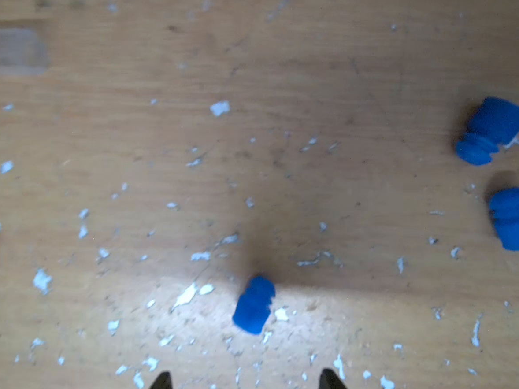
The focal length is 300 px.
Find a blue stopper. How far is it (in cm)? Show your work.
Position in the image: (253, 305)
Edges: (239, 296), (270, 311)
Span in pixels = √((270 − 239)² + (311 − 296)²) = 34 px
Physical span ≈ 1.5 cm
Distance from the camera = focal length × physical span / span in pixels = 300 × 1.5 / 34 = 13.2 cm
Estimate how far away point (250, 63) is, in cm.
12.1
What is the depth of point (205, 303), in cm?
14.2
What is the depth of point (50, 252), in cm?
14.4
